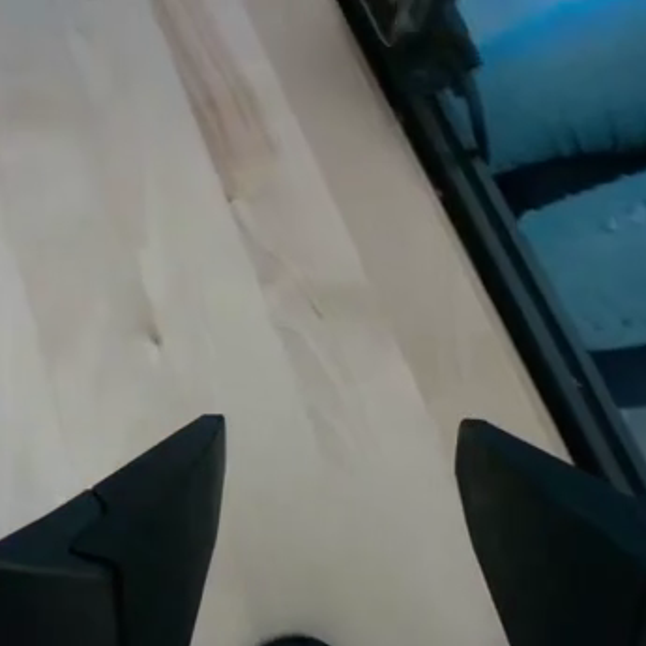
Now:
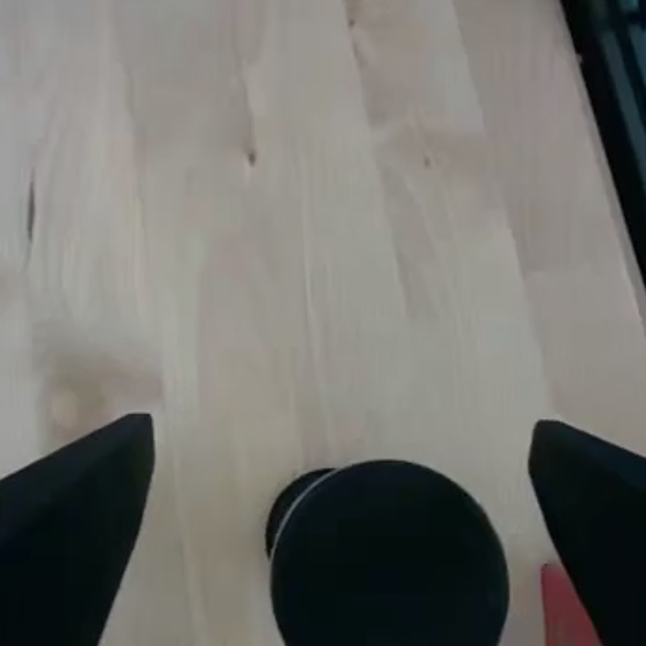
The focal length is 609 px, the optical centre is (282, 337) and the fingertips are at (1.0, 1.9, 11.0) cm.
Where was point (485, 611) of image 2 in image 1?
out of view
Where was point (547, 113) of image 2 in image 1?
[419, 248]
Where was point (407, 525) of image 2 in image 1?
out of view
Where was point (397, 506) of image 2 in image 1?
out of view
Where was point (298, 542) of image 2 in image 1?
out of view
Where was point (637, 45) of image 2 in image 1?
[483, 175]
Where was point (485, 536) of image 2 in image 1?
out of view
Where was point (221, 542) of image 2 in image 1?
out of view
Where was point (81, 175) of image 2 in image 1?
out of view
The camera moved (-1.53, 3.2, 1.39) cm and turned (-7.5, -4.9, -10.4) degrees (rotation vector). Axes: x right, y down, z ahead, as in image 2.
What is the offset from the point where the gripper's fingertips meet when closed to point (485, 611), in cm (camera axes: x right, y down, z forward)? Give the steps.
Same point in image 1: out of view, so can't triangulate
Depth ~ 11.9 cm
Right of the camera = (x - centre x) * depth / focal length = (485 - 282) * 11.9 / 609 = 4.0 cm
Down from the camera = (y - centre y) * depth / focal length = (611 - 337) * 11.9 / 609 = 5.4 cm
Offset = (right, down, depth) - fingertips = (4.0, 5.4, 11.9) - (1.0, 1.9, 11.0) = (3.0, 3.5, 0.9) cm
Between the fingers? no
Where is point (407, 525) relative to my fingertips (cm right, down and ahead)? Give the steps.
Same point in image 1: out of view, so can't triangulate
Depth ~ 12.2 cm
Right of the camera = (x - centre x) * depth / focal length = (407 - 282) * 12.2 / 609 = 2.5 cm
Down from the camera = (y - centre y) * depth / focal length = (525 - 337) * 12.2 / 609 = 3.8 cm
Offset = (right, down, depth) - fingertips = (2.5, 3.8, 12.2) - (1.0, 1.9, 11.0) = (1.5, 1.9, 1.2) cm
Between the fingers? no
